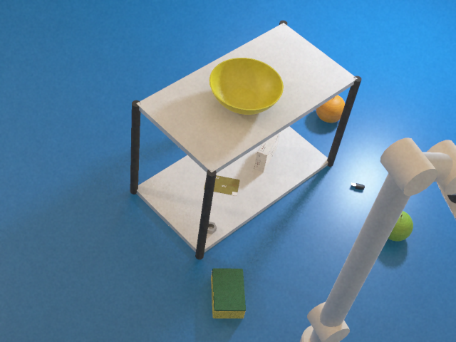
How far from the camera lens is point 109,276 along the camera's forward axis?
1.786 m

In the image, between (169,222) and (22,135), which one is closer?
(169,222)

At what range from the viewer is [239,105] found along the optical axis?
68.29 inches

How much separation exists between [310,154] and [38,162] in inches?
28.14

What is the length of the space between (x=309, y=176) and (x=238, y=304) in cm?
45.8

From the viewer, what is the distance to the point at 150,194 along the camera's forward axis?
6.344ft

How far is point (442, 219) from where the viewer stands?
2.003 metres

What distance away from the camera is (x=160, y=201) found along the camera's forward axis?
75.66 inches

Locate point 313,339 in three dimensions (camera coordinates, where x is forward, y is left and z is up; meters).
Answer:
(1.676, -0.185, -0.366)

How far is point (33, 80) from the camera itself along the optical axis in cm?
215.9

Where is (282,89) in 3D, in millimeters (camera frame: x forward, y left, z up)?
(1710, -121, 181)

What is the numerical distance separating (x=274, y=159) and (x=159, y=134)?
1.046 feet

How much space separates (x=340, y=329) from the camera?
1.601 metres

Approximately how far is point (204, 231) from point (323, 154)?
488mm

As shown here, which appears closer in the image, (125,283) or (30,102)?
(125,283)

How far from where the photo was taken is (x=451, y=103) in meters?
2.287

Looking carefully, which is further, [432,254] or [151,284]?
[432,254]
